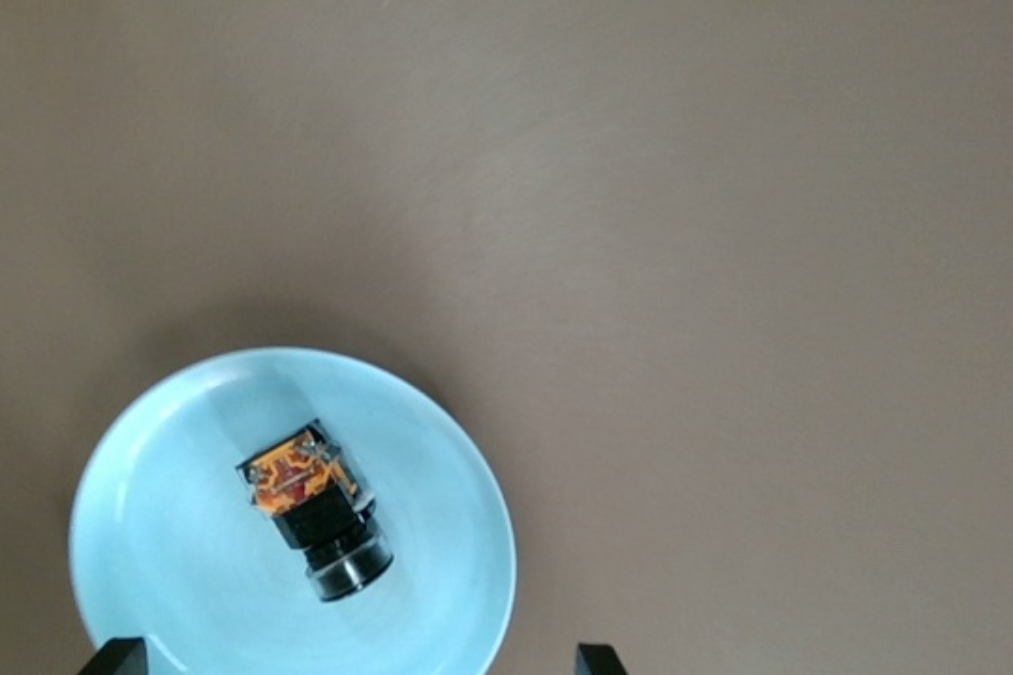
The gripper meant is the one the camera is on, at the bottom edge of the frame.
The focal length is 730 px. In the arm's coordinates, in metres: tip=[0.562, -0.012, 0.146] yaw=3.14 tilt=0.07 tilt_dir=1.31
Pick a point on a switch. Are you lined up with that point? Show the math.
Switch: at (316, 506)
Going straight down, the gripper lands at: (393, 476)
Offset right in the picture ≈ -0.028 m
Offset up in the picture ≈ -0.002 m
Picture right, in the arm's axes = (cos(yaw), sin(yaw)) = (cos(3.14), sin(3.14)) = (-1.000, 0.002)
Picture up, in the arm's axes = (-sin(yaw), cos(yaw)) = (-0.002, -1.000)
Move = offset right × picture right + offset up × picture up = -0.028 × (-1.000, 0.002) + (-0.002) × (-0.002, -1.000) = (0.028, 0.002) m
New position = tip + move = (0.562, -0.012) + (0.028, 0.002) = (0.590, -0.010) m
Length of the move = √(0.028² + 0.002²) = 0.028 m
Lined up (within 0.02 m)? 0.028 ≥ 0.02, so no
